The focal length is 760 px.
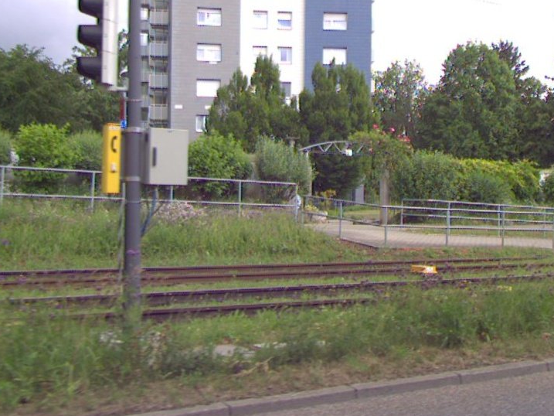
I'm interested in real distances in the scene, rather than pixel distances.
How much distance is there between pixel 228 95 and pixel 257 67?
275 cm

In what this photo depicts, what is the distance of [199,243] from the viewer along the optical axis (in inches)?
641

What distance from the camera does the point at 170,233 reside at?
638 inches

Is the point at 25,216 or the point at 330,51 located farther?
the point at 330,51

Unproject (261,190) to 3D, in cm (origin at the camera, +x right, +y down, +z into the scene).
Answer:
(-50, -55, 2435)

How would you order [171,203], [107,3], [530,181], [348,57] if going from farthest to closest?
[348,57], [530,181], [171,203], [107,3]

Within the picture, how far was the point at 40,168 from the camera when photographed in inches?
783

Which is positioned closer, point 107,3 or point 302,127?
point 107,3

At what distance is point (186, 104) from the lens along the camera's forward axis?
6062 cm

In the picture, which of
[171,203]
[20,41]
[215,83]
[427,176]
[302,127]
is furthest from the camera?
[20,41]

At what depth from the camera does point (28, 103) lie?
77965 mm

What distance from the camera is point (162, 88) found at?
2779 inches

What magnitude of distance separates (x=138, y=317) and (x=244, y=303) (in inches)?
142

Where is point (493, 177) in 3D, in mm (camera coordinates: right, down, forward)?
(8129, -1120, 28524)

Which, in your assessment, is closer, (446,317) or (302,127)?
(446,317)

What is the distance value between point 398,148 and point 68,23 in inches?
884

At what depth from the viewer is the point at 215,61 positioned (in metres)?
61.0

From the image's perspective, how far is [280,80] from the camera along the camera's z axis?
52.8 meters

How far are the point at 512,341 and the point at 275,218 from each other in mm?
12005

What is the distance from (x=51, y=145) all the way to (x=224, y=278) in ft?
32.1

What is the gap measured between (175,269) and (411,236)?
7690 mm

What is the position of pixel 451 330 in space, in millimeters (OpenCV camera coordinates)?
(1550, 1047, 6778)

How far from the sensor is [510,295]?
7.68m
